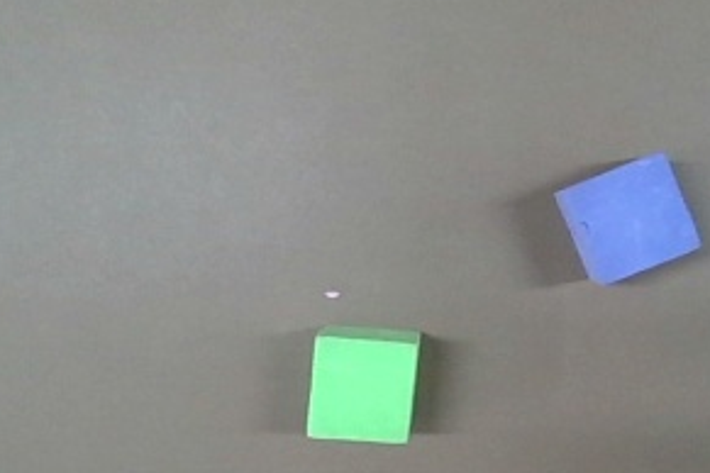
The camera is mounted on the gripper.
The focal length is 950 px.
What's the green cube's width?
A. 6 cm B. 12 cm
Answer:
A
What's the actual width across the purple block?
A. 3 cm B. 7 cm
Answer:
B
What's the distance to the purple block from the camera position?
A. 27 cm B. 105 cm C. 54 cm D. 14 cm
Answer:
C
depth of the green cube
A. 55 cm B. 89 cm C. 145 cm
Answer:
A
